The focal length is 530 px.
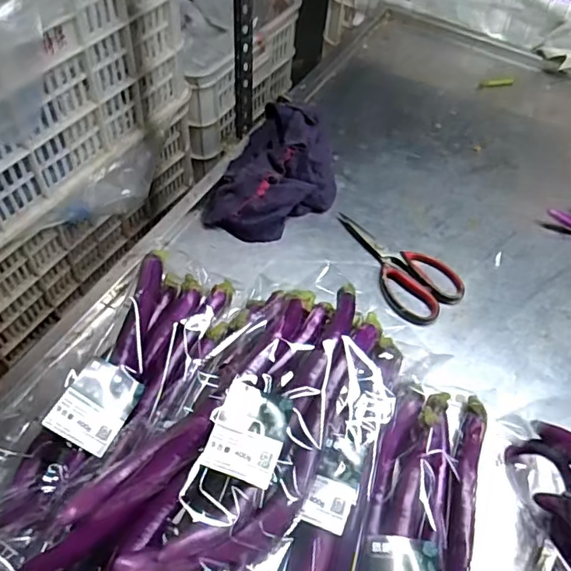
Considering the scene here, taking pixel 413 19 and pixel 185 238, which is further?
pixel 413 19

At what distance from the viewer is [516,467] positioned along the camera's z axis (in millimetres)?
542

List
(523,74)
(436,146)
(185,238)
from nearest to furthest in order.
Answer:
(185,238) → (436,146) → (523,74)

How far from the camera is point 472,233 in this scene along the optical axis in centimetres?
73.1

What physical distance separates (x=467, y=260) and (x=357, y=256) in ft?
0.482

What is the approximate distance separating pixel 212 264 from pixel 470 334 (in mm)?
329

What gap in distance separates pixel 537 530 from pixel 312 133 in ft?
1.859

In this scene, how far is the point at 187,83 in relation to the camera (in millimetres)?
1027

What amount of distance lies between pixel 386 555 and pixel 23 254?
70.8cm

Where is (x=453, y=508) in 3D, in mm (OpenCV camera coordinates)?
(157, 208, 493)

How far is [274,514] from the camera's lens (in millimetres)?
434

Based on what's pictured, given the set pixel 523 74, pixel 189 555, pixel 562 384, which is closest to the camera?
pixel 189 555

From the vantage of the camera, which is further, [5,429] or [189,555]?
[5,429]

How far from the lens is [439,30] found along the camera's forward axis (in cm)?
105.2

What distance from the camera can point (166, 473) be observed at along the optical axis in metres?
0.430

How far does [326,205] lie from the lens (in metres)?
0.740

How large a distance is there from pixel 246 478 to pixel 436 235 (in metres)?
0.446

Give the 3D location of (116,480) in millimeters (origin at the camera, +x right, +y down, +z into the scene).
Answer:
(-136, 157, 426)

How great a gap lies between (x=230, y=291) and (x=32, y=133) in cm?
38.6

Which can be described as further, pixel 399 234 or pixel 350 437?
pixel 399 234

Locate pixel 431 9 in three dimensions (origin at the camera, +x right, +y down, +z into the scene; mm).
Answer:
(285, -538, 1032)

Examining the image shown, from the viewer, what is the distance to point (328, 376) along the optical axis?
49.8 cm

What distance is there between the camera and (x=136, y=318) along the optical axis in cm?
55.5
